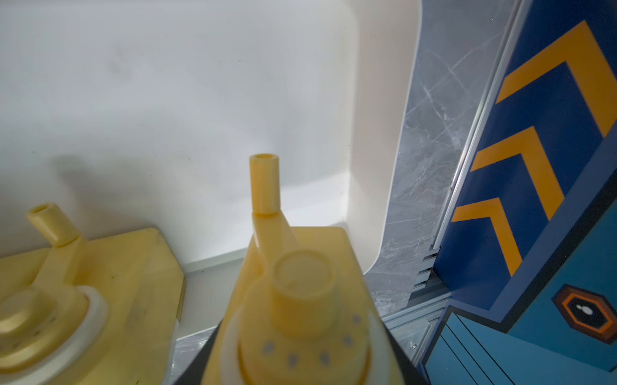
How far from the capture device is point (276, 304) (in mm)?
59

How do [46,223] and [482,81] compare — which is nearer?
[46,223]

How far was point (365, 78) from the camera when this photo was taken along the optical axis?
14.4 cm

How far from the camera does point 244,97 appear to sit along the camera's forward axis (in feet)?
0.416

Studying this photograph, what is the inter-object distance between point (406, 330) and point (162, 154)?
0.444 meters

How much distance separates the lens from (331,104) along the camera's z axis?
14.4cm

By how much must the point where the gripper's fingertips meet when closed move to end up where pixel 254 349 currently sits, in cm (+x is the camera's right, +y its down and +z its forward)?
(-1.3, -1.2, -4.0)

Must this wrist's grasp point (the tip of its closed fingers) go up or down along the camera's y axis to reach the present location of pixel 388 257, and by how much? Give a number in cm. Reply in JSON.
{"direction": "down", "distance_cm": 2.5}

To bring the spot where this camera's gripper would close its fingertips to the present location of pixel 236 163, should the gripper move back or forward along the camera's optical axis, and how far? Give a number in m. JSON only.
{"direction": "forward", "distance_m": 0.048}

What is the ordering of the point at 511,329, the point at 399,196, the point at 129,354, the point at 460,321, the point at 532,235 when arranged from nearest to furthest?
the point at 129,354 → the point at 399,196 → the point at 532,235 → the point at 511,329 → the point at 460,321

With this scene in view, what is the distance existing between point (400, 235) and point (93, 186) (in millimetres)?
263

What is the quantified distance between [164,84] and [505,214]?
36.0 centimetres

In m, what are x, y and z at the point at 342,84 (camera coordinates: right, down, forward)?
(0.026, -0.063, 0.140)

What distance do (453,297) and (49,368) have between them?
1.488ft

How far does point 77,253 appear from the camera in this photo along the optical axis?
0.109m

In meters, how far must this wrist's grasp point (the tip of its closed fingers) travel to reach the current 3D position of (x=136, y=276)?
0.089

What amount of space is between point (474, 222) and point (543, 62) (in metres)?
0.184

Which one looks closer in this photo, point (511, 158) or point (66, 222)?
point (66, 222)

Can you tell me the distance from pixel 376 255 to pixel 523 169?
0.682 feet

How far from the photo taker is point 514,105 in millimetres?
234

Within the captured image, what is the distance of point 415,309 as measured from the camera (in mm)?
353

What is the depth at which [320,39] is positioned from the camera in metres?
0.125

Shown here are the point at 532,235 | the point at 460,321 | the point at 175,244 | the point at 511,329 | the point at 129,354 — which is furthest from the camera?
the point at 460,321

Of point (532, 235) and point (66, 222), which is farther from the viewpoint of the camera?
point (532, 235)

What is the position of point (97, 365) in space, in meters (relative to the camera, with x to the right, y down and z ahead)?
(-0.079, 0.064, 0.083)

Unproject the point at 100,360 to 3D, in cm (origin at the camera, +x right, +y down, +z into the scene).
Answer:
(-7.9, 6.3, 8.4)

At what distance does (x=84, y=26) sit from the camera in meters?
0.095
